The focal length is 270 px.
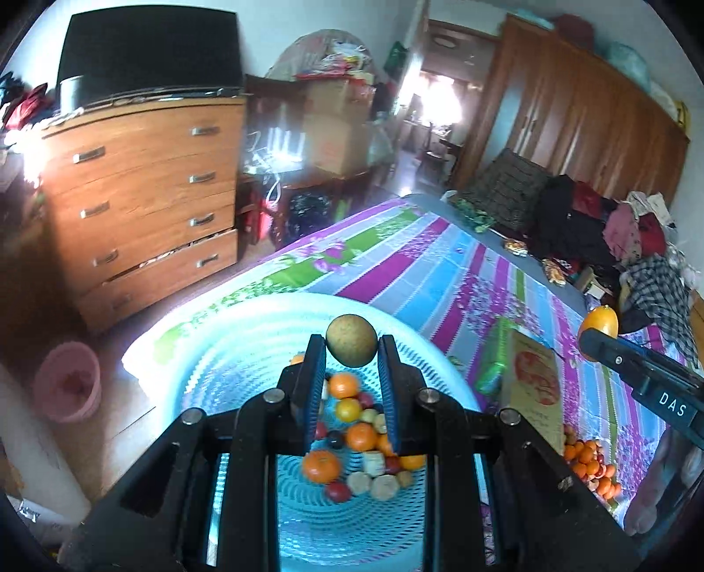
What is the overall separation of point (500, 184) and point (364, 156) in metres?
1.03

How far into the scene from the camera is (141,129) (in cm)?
54.7

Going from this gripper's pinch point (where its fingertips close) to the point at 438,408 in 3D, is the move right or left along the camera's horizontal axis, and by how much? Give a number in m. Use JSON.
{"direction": "right", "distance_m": 0.027}

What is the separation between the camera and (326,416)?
330 millimetres

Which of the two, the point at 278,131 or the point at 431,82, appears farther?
the point at 431,82

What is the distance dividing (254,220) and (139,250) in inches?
27.90

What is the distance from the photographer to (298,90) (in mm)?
1348

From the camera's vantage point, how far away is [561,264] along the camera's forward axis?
1.37 meters

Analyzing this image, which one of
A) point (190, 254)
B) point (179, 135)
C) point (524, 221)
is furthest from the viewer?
point (524, 221)

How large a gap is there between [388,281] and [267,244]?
1.03m

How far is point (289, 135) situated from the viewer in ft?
4.15

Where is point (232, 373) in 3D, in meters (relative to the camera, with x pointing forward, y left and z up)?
(0.305, 0.145, -0.117)

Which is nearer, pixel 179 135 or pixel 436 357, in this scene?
pixel 436 357

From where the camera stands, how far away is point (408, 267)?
707 mm

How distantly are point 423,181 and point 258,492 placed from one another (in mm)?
4313

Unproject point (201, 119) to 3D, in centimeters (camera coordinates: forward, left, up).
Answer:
(71.5, 50.5, 55.6)

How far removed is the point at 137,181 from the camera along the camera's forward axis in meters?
0.64

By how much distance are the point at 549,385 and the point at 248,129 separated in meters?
1.59

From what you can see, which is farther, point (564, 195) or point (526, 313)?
point (564, 195)

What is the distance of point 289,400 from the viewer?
77 mm

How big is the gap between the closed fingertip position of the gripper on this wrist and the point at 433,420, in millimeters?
69

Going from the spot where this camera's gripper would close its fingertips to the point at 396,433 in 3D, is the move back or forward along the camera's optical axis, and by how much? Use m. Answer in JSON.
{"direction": "back", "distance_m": 0.065}

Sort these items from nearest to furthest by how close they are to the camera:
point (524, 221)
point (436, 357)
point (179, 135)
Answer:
point (436, 357) → point (179, 135) → point (524, 221)

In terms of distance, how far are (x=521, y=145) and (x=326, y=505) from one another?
2305mm

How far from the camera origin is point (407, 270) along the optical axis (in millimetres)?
698

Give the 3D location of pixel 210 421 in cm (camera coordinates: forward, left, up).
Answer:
(6.5, 4.1, -4.2)

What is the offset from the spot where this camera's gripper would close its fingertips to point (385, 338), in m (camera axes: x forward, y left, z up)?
(-0.017, -0.017, 0.010)
